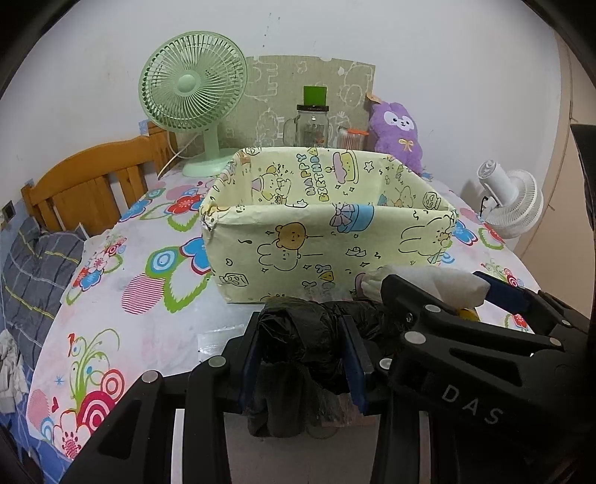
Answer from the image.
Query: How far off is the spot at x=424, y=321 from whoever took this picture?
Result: about 7.6 cm
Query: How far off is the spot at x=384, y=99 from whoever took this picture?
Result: about 50.7 cm
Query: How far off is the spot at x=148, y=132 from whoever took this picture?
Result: about 46.7 cm
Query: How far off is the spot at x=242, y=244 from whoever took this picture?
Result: about 14.8 cm
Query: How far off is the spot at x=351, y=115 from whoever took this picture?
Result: about 54.2 cm
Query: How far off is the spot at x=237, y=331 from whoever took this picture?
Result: about 17.1 cm
